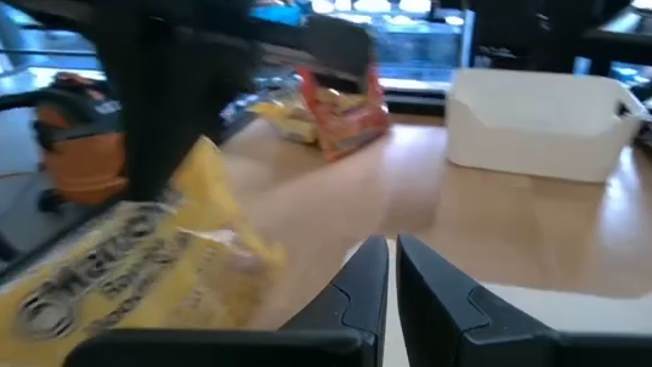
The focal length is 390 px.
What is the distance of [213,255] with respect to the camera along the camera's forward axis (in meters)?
0.230

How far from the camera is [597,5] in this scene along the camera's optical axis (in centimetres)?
78.0

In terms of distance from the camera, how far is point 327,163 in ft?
1.546

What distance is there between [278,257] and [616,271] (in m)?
0.269

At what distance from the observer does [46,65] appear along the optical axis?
12.040 ft

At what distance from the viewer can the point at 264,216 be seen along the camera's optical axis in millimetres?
383

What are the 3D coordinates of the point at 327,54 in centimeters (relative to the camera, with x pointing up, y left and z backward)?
(5.4, -0.1, -16.4)

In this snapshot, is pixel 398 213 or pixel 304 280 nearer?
pixel 304 280

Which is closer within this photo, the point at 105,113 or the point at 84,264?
the point at 84,264

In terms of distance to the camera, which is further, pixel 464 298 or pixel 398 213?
pixel 398 213

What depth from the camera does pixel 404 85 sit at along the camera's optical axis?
660 mm

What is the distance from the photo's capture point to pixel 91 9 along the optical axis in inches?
6.80

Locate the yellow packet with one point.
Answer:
[130, 266]

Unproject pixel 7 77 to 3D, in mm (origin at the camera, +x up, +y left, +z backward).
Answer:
(995, 2967, -3839)

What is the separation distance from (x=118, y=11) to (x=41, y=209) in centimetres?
223.4

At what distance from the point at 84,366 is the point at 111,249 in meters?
0.181

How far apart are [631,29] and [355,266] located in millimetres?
990

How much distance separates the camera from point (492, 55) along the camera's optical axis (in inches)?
21.26
